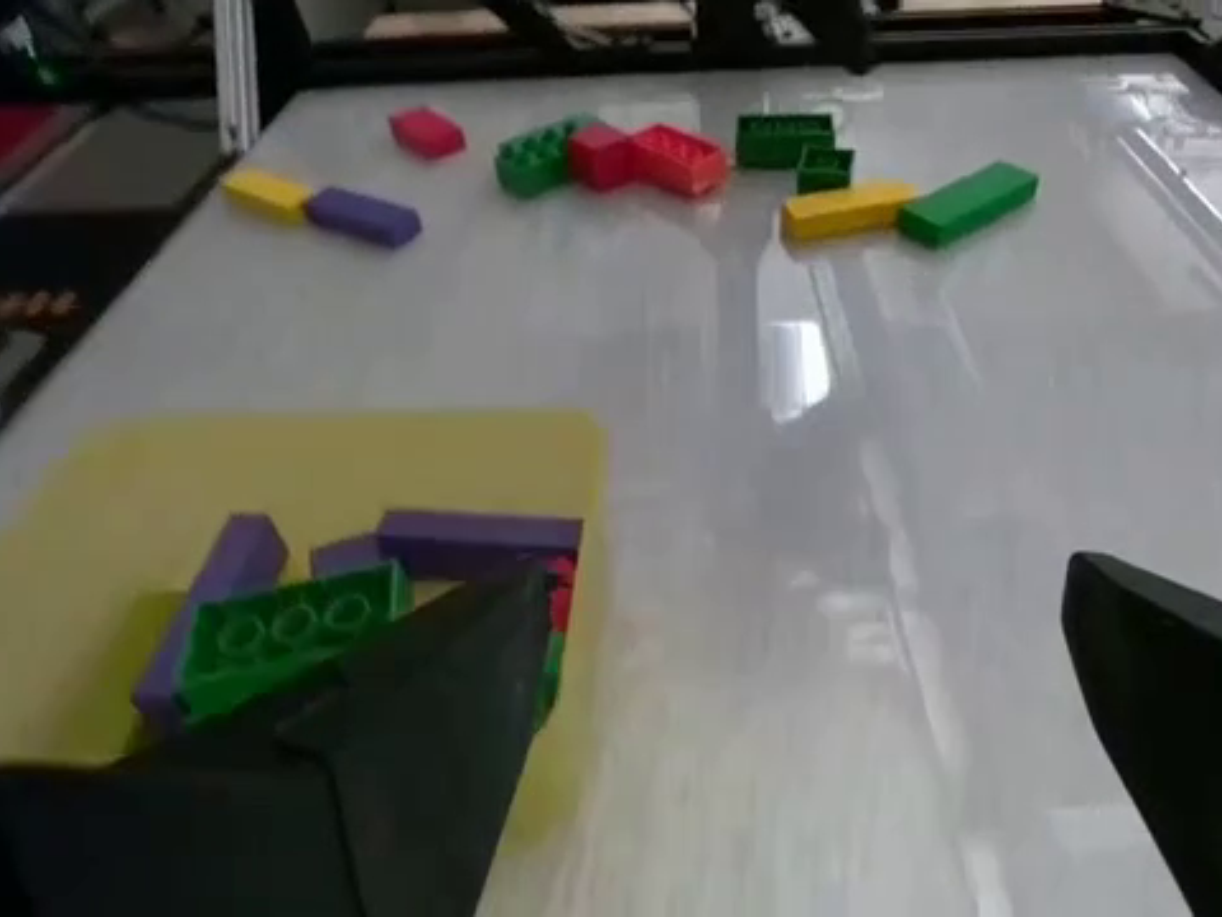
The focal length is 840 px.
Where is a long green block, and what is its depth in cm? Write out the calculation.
Position in the image: (775, 136)
Endpoints: (737, 142), (833, 142)
Apparent size = 833 - 737 = 96 px
True size ≈ 6.3 cm
Distance = focal length · true size / apparent size = 840 · 6.3 / 96 = 55.1 cm
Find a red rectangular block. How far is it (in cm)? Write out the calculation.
Position in the image: (599, 143)
Endpoints: (600, 123), (600, 189)
Apparent size = 189 - 123 = 66 px
True size ≈ 4.5 cm
Distance = focal length · true size / apparent size = 840 · 4.5 / 66 = 57.3 cm
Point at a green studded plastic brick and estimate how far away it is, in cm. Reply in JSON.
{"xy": [994, 189], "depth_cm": 49.8}
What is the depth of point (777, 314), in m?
0.45
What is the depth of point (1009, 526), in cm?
33.7
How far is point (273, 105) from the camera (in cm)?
66.1
